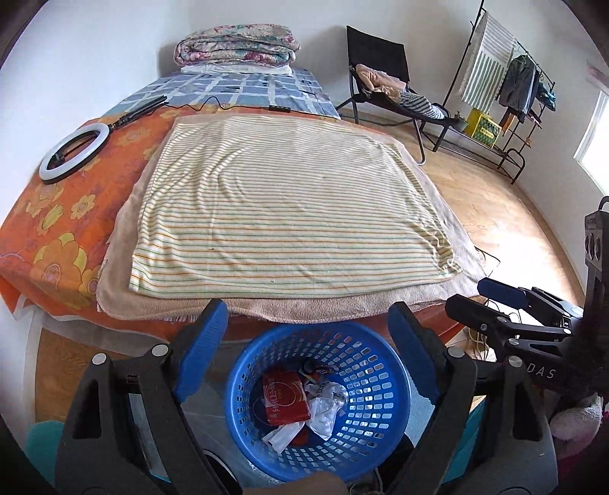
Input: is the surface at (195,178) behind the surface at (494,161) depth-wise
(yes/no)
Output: No.
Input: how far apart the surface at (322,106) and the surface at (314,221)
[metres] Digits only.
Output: 0.691
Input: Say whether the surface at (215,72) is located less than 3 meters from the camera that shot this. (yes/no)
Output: Yes.
